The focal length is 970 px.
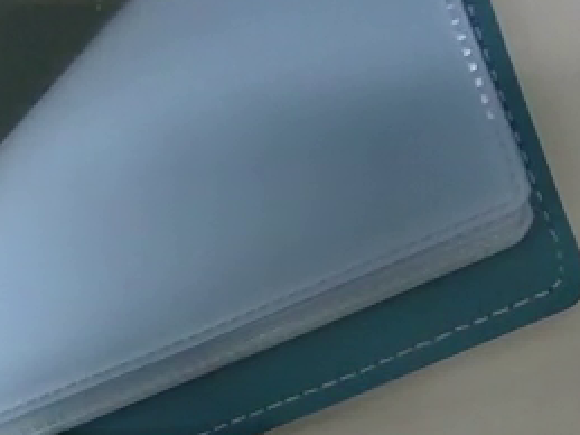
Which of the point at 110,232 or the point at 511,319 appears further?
the point at 511,319

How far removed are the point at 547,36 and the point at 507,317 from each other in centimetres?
4.0

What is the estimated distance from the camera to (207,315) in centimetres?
13.2

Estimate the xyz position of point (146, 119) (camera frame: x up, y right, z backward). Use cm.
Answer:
(1.2, -1.8, -12.4)

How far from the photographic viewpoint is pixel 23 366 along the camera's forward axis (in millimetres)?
130

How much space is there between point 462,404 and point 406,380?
0.035 ft

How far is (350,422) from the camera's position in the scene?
0.506ft

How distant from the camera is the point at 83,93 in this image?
12.2 centimetres

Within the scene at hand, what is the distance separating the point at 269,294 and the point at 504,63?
0.045 meters

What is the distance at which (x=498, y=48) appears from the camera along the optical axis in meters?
0.139

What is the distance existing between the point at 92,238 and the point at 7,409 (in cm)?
2.8

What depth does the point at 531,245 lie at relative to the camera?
0.144 meters

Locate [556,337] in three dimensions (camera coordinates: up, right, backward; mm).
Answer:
(-19, 41, -156)

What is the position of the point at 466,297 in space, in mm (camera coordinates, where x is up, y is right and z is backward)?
(-12, 25, -144)

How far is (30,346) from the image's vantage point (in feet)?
0.426

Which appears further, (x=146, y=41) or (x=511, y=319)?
(x=511, y=319)

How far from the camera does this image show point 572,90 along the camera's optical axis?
146 millimetres

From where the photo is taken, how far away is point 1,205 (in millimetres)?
124

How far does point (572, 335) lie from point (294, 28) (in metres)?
0.068

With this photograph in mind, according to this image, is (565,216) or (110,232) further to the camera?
(565,216)

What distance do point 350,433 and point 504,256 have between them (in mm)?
37
